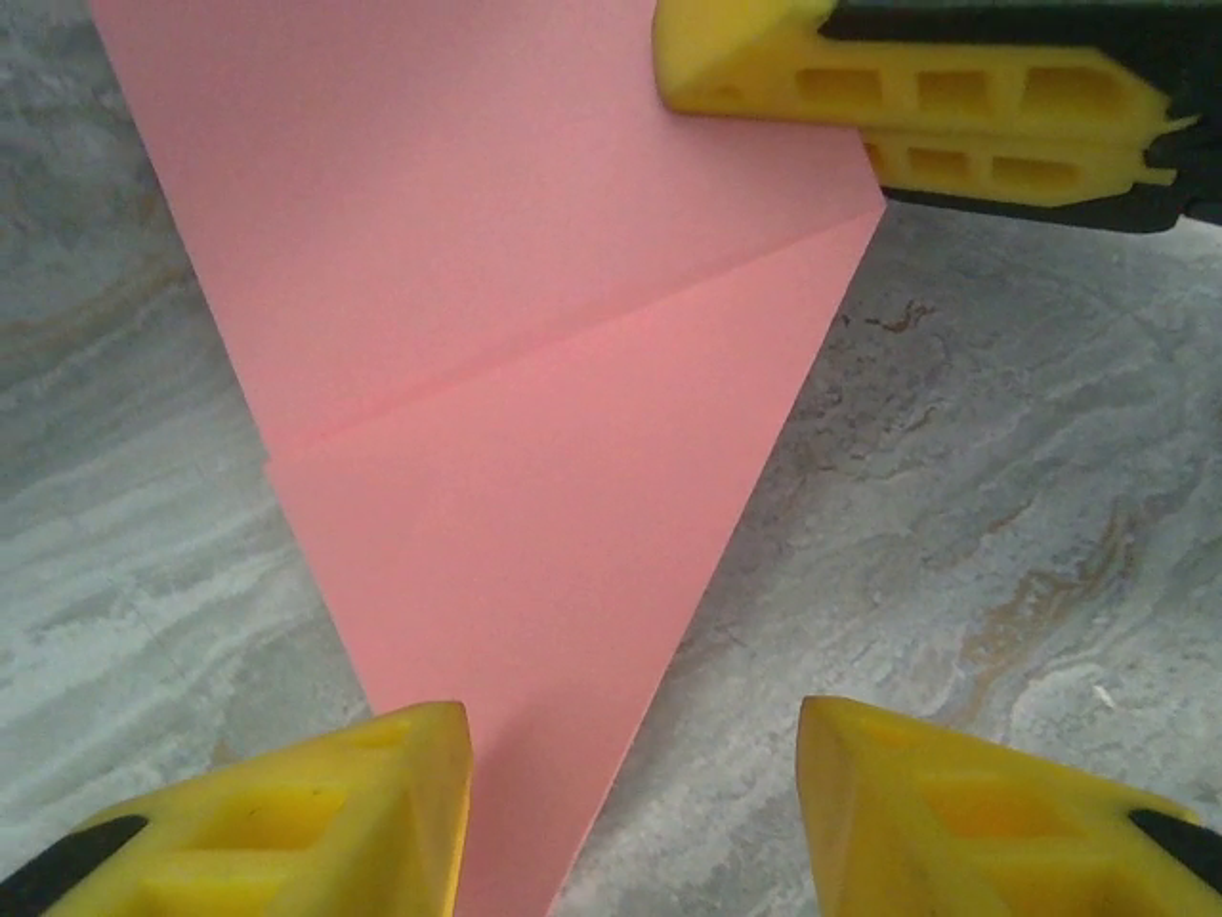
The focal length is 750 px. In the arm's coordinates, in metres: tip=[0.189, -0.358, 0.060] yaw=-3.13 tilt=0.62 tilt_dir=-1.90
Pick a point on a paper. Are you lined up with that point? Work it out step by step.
Paper: at (537, 423)
Going straight down, the gripper lands at: (600, 711)
Offset right in the image ≈ -0.011 m
Offset up in the image ≈ 0.042 m
Image right, in the arm's axes = (cos(yaw), sin(yaw)) = (cos(-3.13), sin(-3.13)) = (-1.000, -0.012)
Image up, in the arm's axes = (-sin(yaw), cos(yaw)) = (0.012, -1.000)
Move = offset right × image right + offset up × image up = -0.011 × (-1.000, -0.012) + 0.042 × (0.012, -1.000) = (0.012, -0.042) m
Goal = tip + move = (0.189, -0.358) + (0.012, -0.042) = (0.201, -0.400) m
Distance to move = √(0.012² + (-0.042)²) = 0.044 m
Lined up (within 0.02 m)? 0.044 ≥ 0.02, so no
